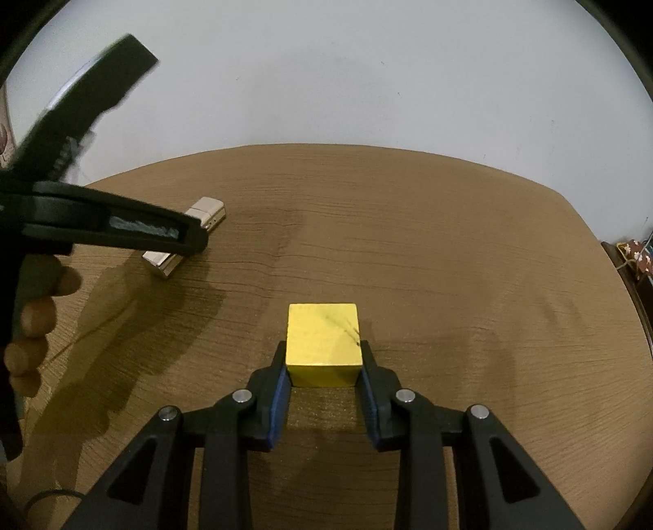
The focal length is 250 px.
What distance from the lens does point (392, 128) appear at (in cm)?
29.1

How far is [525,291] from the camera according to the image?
0.457ft

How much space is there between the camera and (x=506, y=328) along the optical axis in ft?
0.403

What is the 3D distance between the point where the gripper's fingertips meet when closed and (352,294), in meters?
0.036

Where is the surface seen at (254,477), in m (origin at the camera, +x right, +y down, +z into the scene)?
(-0.031, 0.088, 0.084)

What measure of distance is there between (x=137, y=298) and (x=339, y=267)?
0.151 metres

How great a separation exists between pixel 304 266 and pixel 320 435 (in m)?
0.101

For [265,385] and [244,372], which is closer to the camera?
[265,385]

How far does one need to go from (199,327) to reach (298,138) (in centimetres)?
30.1

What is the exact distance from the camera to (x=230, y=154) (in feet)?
1.004

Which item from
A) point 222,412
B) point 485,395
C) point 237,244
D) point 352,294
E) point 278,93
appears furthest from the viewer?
point 278,93

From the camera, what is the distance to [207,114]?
0.296m

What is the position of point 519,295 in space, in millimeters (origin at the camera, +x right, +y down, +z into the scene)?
(138, 10, 137)

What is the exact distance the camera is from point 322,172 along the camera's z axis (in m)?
0.246

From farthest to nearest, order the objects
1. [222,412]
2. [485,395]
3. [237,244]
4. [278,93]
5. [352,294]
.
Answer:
[278,93], [237,244], [352,294], [485,395], [222,412]

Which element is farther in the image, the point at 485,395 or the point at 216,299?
the point at 216,299

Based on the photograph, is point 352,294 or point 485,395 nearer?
point 485,395

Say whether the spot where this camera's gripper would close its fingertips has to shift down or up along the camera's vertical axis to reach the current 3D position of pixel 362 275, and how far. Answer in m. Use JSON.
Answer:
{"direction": "up", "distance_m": 0.040}

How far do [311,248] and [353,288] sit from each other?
4.4cm

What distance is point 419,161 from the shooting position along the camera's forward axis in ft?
0.878

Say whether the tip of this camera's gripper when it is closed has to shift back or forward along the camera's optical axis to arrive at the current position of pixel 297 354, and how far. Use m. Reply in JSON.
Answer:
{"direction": "back", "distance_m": 0.030}

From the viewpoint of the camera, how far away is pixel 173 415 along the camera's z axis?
0.207ft

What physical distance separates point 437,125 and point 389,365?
32.9 cm

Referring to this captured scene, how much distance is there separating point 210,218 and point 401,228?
150 millimetres

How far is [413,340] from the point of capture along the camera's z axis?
0.407ft

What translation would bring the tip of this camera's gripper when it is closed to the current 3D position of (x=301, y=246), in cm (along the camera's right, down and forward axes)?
(-1.7, -6.1, 4.4)

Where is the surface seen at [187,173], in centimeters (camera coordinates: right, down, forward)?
(-18.4, -14.7, 28.0)
